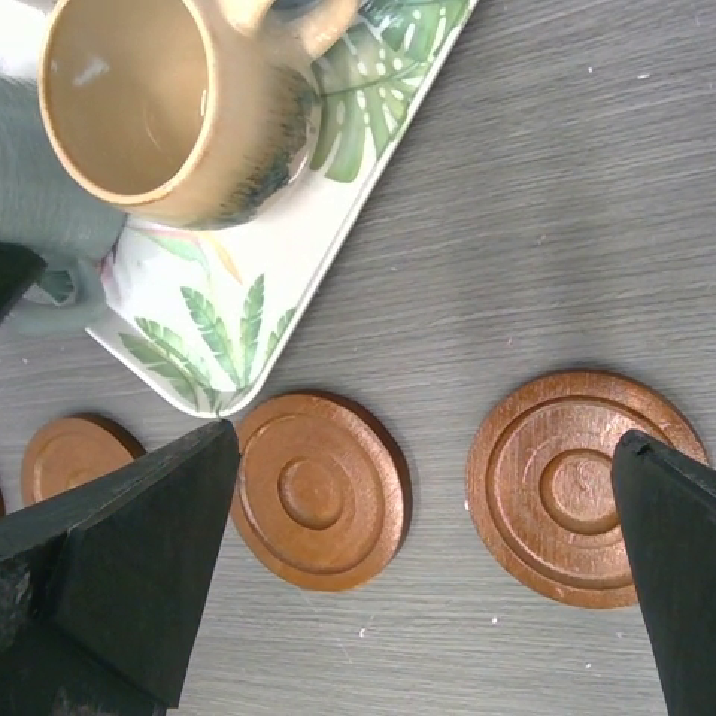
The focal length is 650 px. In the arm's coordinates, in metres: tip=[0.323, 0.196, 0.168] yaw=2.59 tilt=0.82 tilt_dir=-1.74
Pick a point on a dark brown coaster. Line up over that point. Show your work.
Dark brown coaster: at (540, 458)
Going straight down, the gripper lands at: (553, 366)
Gap right in the image ≈ -0.004 m
Gap up in the image ≈ -0.041 m
Image right, in the arm's axes = (cos(yaw), sin(yaw)) = (cos(2.59), sin(2.59)) = (-0.852, 0.524)
Image up, in the arm's axes = (-sin(yaw), cos(yaw)) = (-0.524, -0.852)
Move = gap right × image right + gap up × image up = -0.004 × (-0.852, 0.524) + (-0.041) × (-0.524, -0.852) = (0.025, 0.033) m
New position = tip + move = (0.323, 0.196) + (0.025, 0.033) = (0.348, 0.229) m
Distance to move = √(0.025² + 0.033²) = 0.041 m
Lined up before moving (within 0.02 m)? 0.041 ≥ 0.02, so no
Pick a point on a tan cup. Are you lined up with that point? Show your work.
Tan cup: at (175, 81)
Going straight down, the gripper lands at: (553, 366)
Gap right in the image ≈ -0.161 m
Gap up in the image ≈ 0.128 m
Image right, in the arm's axes = (cos(yaw), sin(yaw)) = (cos(2.59), sin(2.59)) = (-0.852, 0.524)
Image up, in the arm's axes = (-sin(yaw), cos(yaw)) = (-0.524, -0.852)
Move = gap right × image right + gap up × image up = -0.161 × (-0.852, 0.524) + 0.128 × (-0.524, -0.852) = (0.070, -0.193) m
New position = tip + move = (0.323, 0.196) + (0.070, -0.193) = (0.393, 0.003) m
Distance to move = √(0.070² + (-0.193)²) = 0.205 m
Lined up (within 0.02 m)? 0.205 ≥ 0.02, so no
